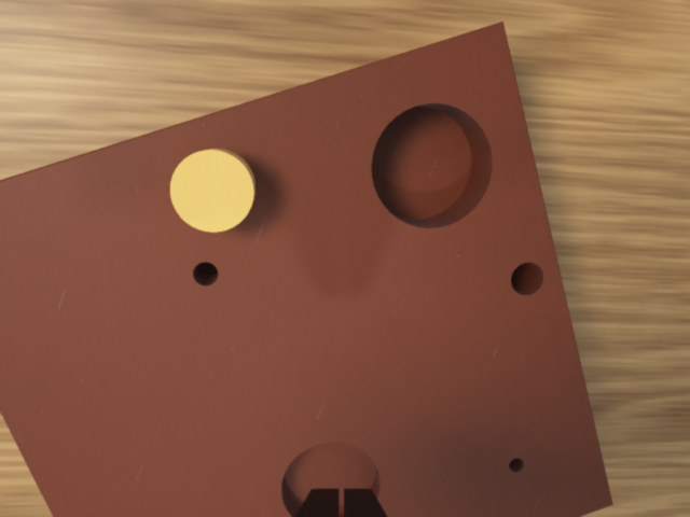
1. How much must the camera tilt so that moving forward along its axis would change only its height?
14°.
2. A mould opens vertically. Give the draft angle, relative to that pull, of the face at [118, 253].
90°.
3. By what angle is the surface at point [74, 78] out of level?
0°.
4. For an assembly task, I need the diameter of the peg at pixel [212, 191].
2.2 cm.
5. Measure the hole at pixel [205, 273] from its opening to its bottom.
1.4 cm.
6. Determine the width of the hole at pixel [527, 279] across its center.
1.1 cm.
